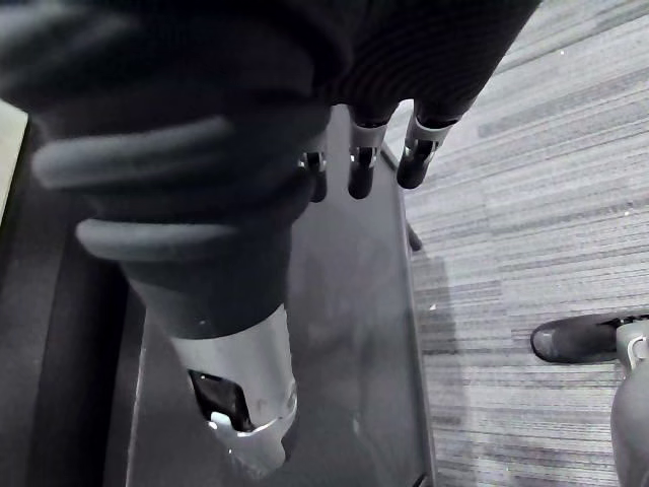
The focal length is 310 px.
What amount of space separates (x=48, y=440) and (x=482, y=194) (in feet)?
2.27

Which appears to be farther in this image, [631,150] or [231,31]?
[631,150]

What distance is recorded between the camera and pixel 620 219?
0.49m

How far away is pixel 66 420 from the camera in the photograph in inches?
3.02

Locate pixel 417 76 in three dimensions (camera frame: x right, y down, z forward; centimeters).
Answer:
(2.4, -4.3, 7.3)

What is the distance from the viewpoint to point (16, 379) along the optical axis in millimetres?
70

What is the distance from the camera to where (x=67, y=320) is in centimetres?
8.0

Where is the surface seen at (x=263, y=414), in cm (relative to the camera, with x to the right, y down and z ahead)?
(-1.1, 3.4, 6.5)

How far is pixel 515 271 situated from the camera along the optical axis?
0.55 meters

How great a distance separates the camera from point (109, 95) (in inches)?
1.48

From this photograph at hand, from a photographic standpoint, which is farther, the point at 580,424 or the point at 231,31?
the point at 580,424

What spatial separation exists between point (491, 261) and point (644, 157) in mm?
280

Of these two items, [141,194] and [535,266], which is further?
[535,266]

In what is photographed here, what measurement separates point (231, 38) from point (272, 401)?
64 mm

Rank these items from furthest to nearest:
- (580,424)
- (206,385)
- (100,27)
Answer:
(580,424)
(206,385)
(100,27)

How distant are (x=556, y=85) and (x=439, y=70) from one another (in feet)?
2.37

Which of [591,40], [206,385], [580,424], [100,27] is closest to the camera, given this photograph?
[100,27]

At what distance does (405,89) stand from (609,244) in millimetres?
608

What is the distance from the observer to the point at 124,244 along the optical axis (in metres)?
0.05

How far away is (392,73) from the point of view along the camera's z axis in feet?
0.23

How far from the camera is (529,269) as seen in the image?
54.2 cm

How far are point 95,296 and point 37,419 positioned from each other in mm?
32

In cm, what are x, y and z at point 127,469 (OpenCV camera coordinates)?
(-5.4, 6.1, 8.7)
